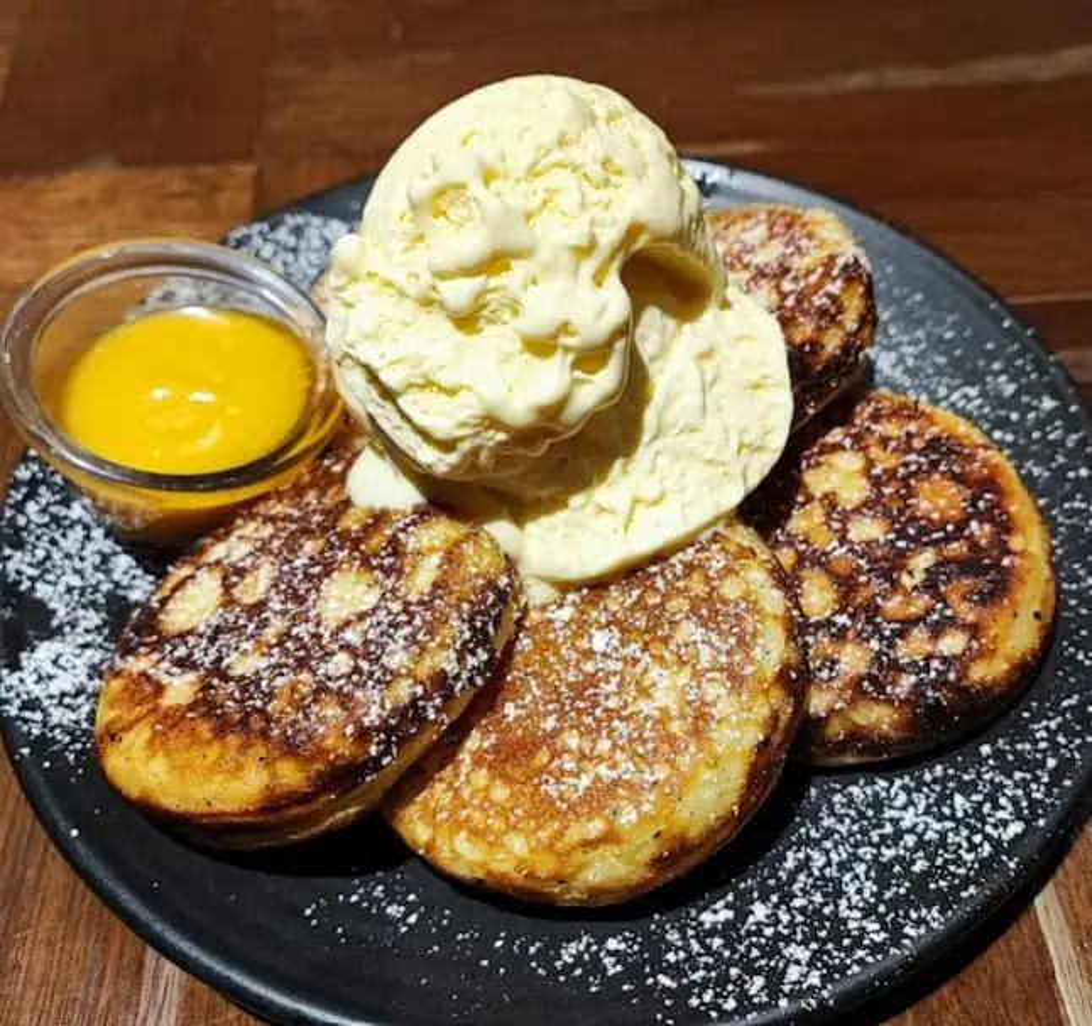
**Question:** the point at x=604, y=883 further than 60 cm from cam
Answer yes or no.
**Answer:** no

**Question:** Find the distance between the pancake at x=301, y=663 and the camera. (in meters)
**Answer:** It's about 0.36 m away.

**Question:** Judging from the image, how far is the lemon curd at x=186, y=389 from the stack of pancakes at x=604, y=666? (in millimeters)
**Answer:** Roughly 120 mm.

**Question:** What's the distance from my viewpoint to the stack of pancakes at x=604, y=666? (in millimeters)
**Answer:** Around 358 mm.

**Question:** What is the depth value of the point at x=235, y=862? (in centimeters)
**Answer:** About 36 cm from the camera.

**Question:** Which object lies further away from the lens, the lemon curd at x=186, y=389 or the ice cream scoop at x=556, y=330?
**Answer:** The lemon curd is further away.

